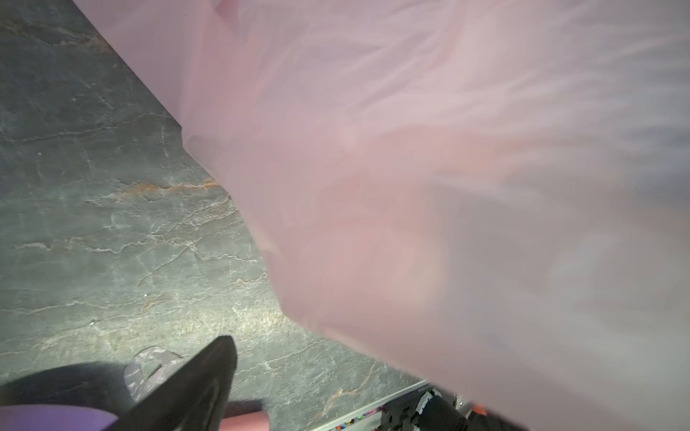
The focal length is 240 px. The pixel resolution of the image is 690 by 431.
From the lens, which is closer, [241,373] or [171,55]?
[171,55]

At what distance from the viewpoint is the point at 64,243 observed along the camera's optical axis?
0.555 feet

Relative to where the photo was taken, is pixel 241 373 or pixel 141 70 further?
pixel 241 373

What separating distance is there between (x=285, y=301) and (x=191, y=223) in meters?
0.112

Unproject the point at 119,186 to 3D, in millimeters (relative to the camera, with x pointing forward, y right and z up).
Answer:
(183, -174, 18)

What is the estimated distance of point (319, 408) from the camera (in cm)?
30.3

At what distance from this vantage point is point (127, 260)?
18.9 cm

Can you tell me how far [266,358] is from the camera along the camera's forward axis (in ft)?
0.848

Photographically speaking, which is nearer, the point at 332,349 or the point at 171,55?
the point at 171,55

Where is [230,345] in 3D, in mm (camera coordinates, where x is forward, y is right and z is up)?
(88, -43, -46)

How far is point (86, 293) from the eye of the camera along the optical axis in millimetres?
177

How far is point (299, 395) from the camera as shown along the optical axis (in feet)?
0.936

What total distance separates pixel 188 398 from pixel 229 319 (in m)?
0.188

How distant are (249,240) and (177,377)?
17.9 cm

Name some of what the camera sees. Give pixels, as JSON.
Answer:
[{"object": "plastic bag", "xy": [411, 149]}]

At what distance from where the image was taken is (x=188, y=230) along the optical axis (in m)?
0.210

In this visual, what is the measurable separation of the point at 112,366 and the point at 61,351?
3.2 centimetres

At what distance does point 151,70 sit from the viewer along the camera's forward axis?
0.617 ft
